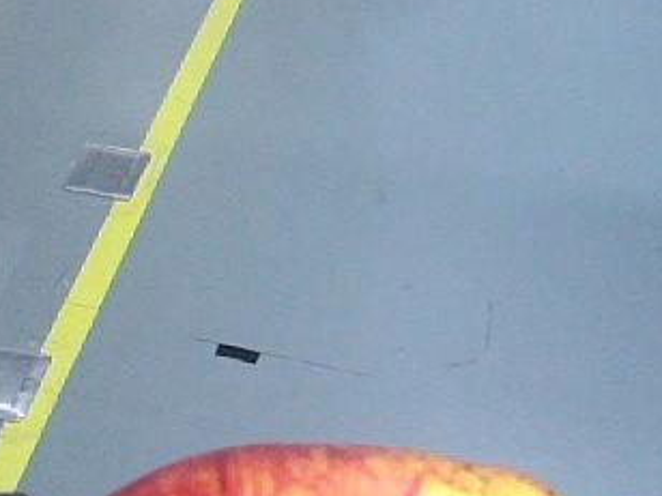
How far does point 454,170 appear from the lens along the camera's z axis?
1793 millimetres

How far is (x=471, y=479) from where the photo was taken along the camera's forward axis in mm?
108

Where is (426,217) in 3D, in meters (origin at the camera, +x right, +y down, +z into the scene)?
(0.153, -0.048, 1.714)

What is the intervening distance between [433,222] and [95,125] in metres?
0.62

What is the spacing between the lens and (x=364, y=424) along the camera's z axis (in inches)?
56.74

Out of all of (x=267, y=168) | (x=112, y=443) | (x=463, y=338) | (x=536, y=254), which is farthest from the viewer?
(x=267, y=168)

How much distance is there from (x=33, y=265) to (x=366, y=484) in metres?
1.61

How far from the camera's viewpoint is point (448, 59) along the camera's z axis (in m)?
2.00

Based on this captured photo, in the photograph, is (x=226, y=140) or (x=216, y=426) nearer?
(x=216, y=426)

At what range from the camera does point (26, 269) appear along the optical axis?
163.6 centimetres

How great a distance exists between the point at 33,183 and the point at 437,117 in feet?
2.30

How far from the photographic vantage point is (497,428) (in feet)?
4.71

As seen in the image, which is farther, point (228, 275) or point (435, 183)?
point (435, 183)

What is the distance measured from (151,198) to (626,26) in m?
0.98

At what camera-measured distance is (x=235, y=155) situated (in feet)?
5.97

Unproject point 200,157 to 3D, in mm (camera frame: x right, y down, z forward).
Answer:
(-221, -153, 1815)

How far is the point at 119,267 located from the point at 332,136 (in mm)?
450

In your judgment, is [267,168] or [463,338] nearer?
[463,338]

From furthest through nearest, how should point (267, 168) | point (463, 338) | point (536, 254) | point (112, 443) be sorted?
point (267, 168) → point (536, 254) → point (463, 338) → point (112, 443)

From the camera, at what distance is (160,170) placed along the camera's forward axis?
179.5cm

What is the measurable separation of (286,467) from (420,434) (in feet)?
4.43

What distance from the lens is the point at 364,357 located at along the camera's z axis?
4.990 ft

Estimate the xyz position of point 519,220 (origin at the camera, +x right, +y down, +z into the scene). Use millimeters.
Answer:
(301, -44, 1710)
